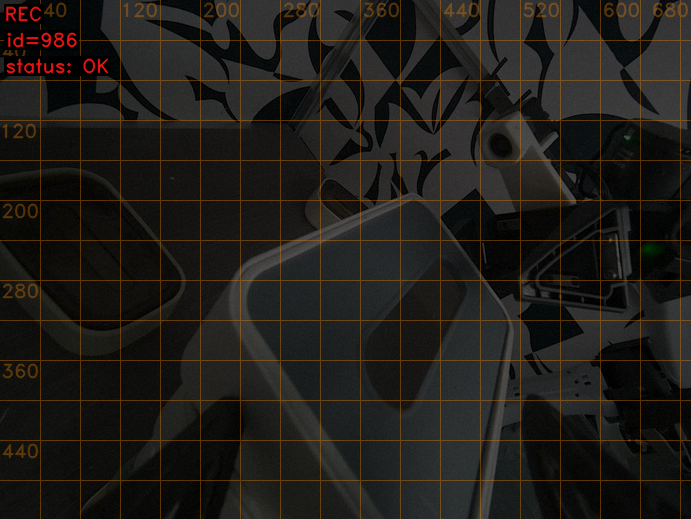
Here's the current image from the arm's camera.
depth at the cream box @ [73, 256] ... 34.2 centimeters
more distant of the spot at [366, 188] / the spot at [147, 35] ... The spot at [366, 188]
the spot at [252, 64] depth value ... 64.7 centimeters
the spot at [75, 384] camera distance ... 34.6 centimeters
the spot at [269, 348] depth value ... 9.3 centimeters
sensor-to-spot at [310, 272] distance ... 11.7 centimeters
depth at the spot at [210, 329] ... 10.1 centimeters
